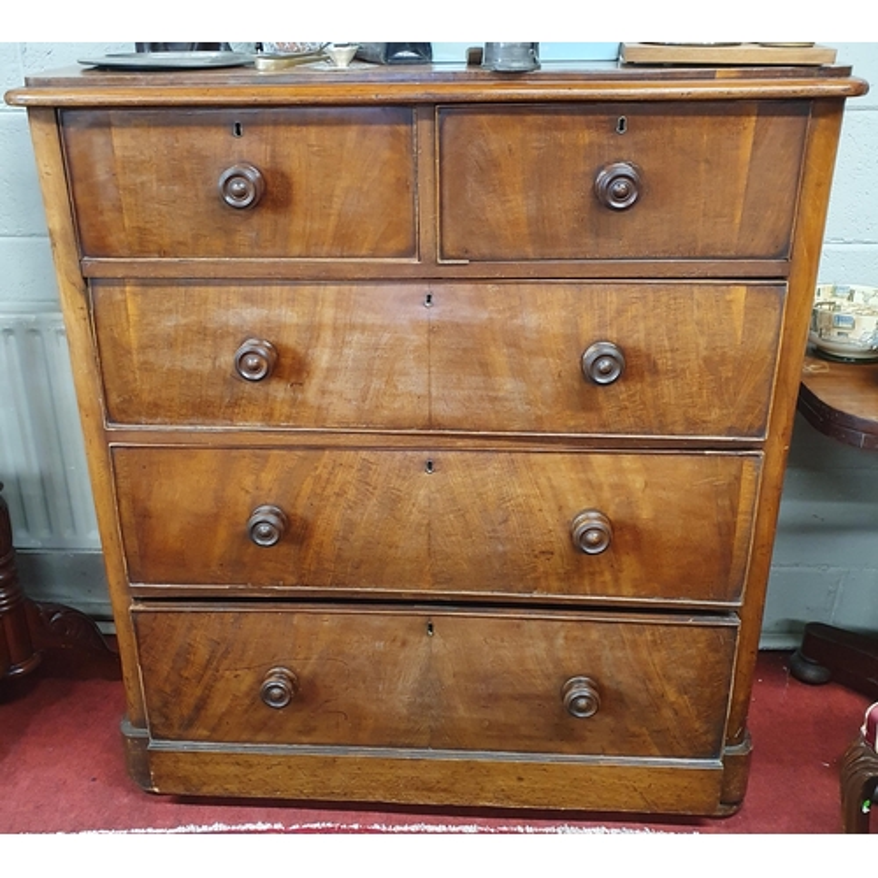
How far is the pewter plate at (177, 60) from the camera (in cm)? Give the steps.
Opposite edges: (78, 60), (254, 60)
Physical size ≈ 22.5 cm
Size in the image = 254 - 78 = 176 px
Focal length ≈ 950 px
Distance from the camera = focal length · physical size / size in the image = 950 · 22.5 / 176 = 121.4 cm
